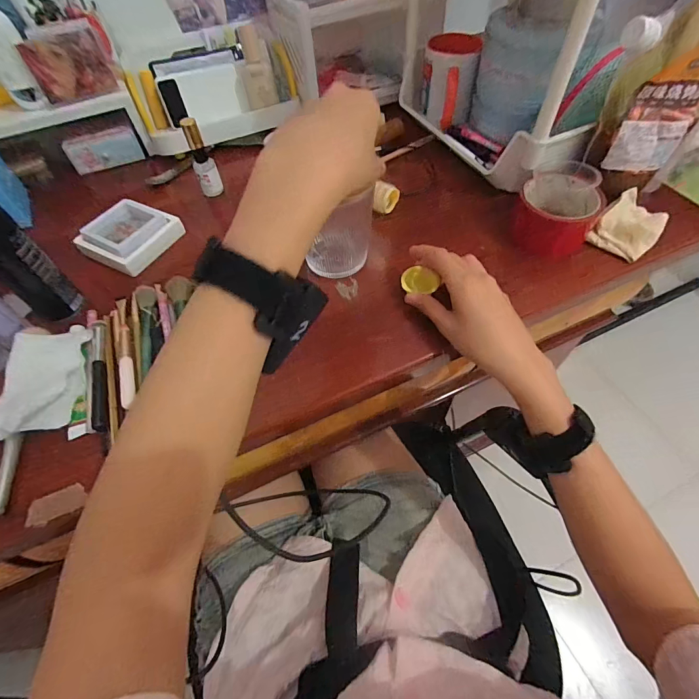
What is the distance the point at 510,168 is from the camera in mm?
445

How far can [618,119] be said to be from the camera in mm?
394

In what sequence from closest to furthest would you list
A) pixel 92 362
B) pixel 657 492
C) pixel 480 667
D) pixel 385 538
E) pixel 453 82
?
1. pixel 480 667
2. pixel 92 362
3. pixel 385 538
4. pixel 453 82
5. pixel 657 492

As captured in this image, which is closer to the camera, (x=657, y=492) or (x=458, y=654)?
(x=458, y=654)

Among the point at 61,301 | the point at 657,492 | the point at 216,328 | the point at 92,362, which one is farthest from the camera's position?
the point at 657,492

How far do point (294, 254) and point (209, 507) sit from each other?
0.144m

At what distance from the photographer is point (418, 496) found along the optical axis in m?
0.503

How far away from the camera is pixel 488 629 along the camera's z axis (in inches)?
15.06

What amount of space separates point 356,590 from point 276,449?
16.6 cm

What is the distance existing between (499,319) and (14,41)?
2.083 feet

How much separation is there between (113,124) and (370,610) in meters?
0.690

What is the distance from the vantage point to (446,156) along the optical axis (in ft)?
1.701

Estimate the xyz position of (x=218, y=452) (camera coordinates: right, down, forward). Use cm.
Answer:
(-6.8, 5.3, 19.5)

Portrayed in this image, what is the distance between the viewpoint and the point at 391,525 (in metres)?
0.462

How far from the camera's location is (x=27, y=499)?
308 millimetres

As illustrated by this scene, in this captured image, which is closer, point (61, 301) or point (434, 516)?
point (61, 301)

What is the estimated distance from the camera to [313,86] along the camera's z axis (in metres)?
0.542

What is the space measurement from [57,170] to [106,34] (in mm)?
191

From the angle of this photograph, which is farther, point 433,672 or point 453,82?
point 453,82

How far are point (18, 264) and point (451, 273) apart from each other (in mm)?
394

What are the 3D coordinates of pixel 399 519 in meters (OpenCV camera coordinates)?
(0.062, 0.210, 0.468)

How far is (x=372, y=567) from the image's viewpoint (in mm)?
421

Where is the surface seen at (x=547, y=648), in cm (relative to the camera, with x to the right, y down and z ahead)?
(26.3, 39.6, 50.0)
